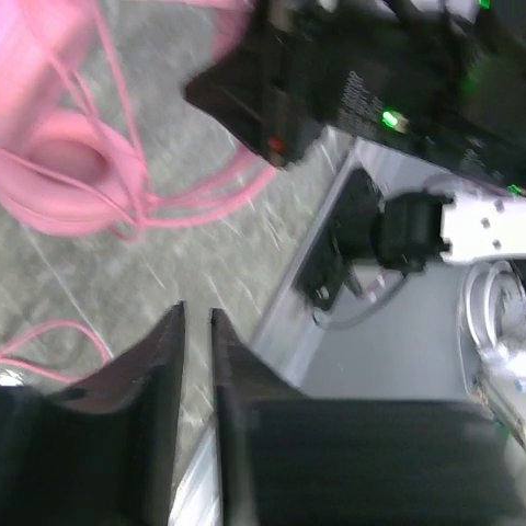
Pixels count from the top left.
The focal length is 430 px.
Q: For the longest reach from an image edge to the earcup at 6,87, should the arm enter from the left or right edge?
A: right
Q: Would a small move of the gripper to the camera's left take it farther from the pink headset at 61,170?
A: no
